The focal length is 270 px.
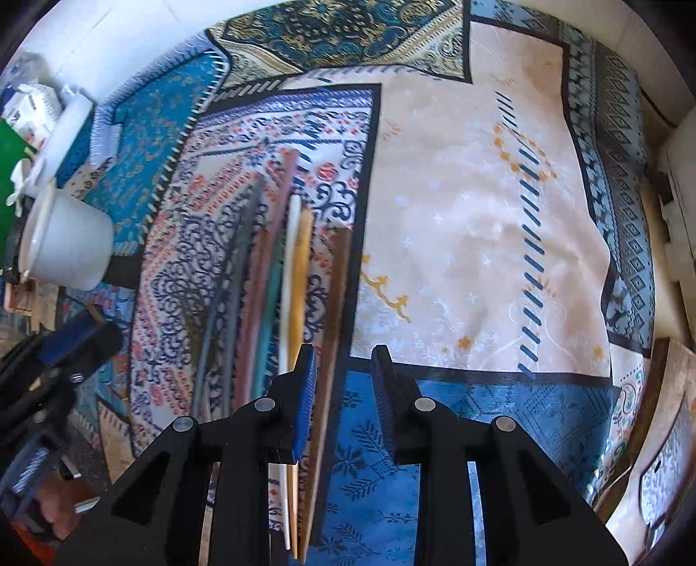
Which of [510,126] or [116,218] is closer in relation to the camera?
[510,126]

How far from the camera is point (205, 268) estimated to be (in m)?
0.161

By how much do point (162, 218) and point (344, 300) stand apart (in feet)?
0.532

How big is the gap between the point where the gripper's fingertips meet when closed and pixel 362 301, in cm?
3.2

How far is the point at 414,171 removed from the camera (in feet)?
0.468

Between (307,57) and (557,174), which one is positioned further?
(307,57)

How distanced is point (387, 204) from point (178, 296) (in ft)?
0.488

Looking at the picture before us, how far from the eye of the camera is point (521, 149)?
130 mm

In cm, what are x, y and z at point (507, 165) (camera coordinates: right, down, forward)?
(10.4, -7.6, 13.2)

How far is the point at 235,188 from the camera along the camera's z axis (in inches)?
6.56

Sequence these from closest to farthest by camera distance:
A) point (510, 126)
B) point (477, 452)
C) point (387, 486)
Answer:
point (477, 452)
point (387, 486)
point (510, 126)

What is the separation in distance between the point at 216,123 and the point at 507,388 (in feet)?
0.954

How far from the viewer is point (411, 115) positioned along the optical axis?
0.151 meters

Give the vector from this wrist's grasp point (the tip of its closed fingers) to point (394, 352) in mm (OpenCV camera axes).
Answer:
(26, -4, 2)

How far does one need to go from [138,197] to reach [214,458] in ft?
0.803

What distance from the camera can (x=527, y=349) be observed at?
0.117 meters

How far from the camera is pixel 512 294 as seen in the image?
0.406 ft

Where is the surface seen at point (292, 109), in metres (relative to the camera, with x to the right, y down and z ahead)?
(-0.038, -0.139, 0.173)

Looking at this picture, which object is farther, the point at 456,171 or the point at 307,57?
the point at 307,57

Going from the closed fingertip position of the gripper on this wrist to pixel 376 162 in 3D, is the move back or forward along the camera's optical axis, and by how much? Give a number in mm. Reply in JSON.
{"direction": "forward", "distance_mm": 19}

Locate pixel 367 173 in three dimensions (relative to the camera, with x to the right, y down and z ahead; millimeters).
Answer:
(16, -67, 148)

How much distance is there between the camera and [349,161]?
15.3cm

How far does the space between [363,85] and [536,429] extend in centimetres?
25.8

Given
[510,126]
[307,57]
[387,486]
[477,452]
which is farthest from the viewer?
[307,57]

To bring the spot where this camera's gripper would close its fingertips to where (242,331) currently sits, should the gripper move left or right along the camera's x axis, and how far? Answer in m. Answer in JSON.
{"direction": "left", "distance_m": 0.058}

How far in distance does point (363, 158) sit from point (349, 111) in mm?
48

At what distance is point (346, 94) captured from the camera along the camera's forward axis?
164 mm
